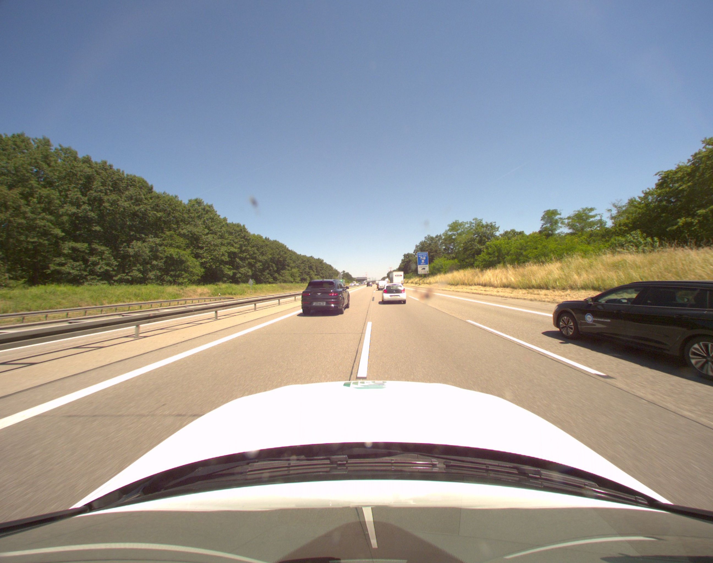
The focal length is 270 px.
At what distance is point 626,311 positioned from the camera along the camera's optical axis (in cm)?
516

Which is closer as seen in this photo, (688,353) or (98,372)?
(688,353)

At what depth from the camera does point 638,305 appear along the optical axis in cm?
502

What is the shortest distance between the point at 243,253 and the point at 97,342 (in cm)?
7597

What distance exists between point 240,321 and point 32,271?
183 ft

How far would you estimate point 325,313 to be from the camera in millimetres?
11160

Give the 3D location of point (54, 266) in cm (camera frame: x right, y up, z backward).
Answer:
(-3847, 167, -3338)

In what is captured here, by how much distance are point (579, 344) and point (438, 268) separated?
6414 centimetres

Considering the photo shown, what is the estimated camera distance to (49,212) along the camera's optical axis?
121 feet

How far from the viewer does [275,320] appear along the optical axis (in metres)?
11.0

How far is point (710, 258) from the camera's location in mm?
11858

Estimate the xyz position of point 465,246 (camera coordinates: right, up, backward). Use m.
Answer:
(21.77, 6.92, -55.82)

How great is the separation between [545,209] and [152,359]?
152 feet

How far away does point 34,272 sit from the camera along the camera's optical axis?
38338 millimetres

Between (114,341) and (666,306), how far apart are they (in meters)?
12.8

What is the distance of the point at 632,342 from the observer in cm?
506

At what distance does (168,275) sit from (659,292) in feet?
192

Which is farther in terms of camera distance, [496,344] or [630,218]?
[630,218]

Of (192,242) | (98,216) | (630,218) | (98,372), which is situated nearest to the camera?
(98,372)

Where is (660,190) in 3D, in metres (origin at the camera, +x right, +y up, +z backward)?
(23.70, 6.99, -21.15)

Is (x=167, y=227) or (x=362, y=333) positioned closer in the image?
(x=362, y=333)

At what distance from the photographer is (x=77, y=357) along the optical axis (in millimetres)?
5904

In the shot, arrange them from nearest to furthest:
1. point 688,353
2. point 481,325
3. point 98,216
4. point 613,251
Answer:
point 688,353 < point 481,325 < point 613,251 < point 98,216
